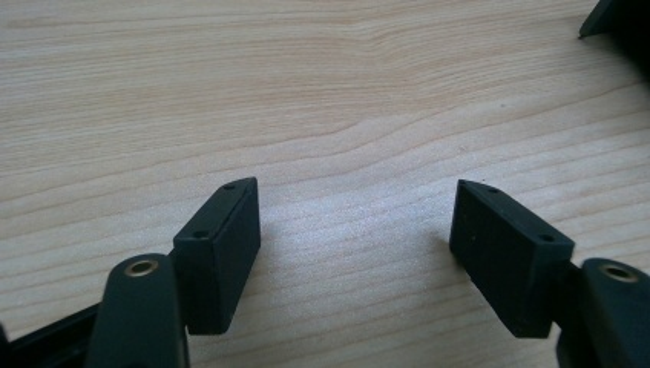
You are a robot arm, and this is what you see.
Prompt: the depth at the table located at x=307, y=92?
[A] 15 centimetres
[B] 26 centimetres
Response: [A] 15 centimetres

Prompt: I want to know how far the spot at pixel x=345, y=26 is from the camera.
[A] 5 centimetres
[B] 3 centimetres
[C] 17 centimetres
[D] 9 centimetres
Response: [C] 17 centimetres

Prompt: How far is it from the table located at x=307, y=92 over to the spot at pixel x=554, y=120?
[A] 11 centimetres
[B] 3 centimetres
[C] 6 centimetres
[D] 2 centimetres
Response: [A] 11 centimetres

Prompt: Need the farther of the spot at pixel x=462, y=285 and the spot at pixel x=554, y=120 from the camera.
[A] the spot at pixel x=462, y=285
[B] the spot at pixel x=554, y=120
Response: [B] the spot at pixel x=554, y=120

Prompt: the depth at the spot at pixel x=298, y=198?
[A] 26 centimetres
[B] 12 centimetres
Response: [B] 12 centimetres

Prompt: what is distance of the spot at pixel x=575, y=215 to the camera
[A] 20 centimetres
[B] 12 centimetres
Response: [B] 12 centimetres

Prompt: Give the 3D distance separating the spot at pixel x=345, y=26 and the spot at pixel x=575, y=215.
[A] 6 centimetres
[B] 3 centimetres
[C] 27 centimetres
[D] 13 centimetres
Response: [D] 13 centimetres

